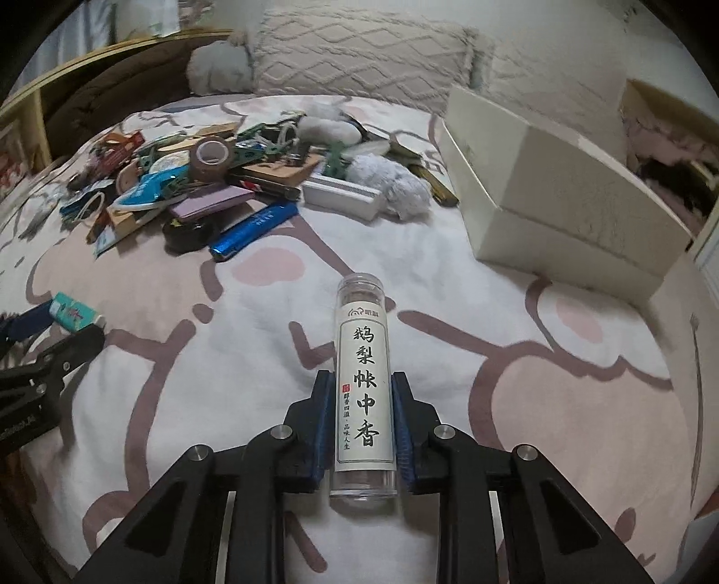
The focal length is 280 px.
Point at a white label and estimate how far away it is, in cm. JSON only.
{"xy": [365, 436], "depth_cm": 8.9}
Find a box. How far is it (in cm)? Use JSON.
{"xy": [548, 203], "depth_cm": 15.7}
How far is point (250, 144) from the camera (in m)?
0.249
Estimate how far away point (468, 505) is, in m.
0.049
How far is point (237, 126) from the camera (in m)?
0.361
